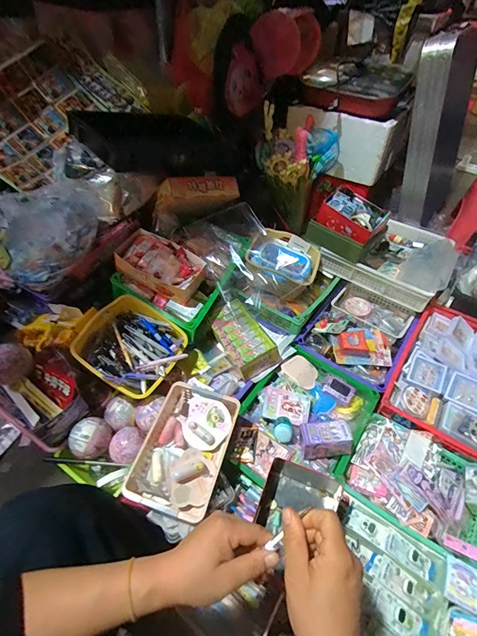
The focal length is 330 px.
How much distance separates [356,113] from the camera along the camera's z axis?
1.304 m

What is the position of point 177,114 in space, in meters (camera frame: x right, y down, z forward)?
(-0.215, -0.717, 1.142)

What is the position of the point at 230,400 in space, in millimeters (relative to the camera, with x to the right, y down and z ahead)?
(-19, 188, 741)

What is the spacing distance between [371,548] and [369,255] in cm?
93.0

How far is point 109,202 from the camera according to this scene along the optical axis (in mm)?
922

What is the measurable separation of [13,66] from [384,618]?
1.730 metres

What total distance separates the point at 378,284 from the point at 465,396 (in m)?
0.417

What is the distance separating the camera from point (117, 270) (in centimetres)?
91.9

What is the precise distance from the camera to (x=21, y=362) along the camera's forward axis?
28.60 inches

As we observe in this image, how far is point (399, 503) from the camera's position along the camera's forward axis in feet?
2.317

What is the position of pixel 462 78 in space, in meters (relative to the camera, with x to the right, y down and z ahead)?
(0.987, -1.057, 1.431)

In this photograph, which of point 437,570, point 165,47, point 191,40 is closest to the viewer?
point 437,570

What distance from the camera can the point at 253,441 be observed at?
776mm

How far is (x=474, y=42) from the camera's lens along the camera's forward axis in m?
1.349

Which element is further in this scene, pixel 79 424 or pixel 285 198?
pixel 285 198

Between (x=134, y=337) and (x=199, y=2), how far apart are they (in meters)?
1.464

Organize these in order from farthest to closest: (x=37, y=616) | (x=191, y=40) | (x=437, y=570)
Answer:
(x=191, y=40) > (x=437, y=570) > (x=37, y=616)

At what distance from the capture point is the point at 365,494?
2.379 ft

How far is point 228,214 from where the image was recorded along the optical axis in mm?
1092

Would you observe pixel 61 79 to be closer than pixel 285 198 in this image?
Yes

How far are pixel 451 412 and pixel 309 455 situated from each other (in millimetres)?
389

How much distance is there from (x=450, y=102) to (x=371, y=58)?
0.413 meters

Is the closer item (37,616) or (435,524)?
(37,616)
